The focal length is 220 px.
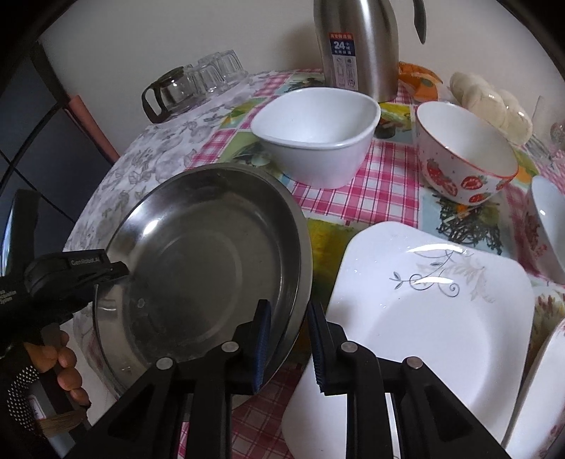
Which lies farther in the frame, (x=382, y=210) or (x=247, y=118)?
(x=247, y=118)

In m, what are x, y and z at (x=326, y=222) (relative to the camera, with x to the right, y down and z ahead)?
(0.034, -0.022, 0.182)

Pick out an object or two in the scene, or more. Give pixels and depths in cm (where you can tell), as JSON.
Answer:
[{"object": "glass pot", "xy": [169, 92]}, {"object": "steel thermos", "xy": [357, 46]}, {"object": "strawberry bowl", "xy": [463, 159], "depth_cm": 10.9}, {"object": "square white plate", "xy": [417, 335], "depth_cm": 11.9}, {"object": "round steel dish", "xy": [197, 261], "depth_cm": 18.6}, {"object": "white square bowl", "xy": [318, 134], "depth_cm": 22.4}]

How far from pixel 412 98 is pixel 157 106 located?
0.554m

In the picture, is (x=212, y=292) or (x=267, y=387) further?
(x=212, y=292)

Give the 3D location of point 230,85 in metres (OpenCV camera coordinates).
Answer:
(-0.127, -0.368, 0.376)

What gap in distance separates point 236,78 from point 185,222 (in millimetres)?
409

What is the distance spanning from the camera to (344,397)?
0.112 meters

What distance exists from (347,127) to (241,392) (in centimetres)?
24.3

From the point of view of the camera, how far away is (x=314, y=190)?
0.661 feet

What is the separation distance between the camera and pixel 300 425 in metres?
0.099

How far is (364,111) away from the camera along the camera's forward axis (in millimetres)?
170

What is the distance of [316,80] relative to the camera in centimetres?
33.1

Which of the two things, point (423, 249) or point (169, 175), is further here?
point (169, 175)

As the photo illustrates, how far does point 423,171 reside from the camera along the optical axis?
0.168m

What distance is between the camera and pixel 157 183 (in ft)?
0.905

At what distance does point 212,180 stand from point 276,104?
0.104 metres

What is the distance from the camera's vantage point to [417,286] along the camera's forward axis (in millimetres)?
129
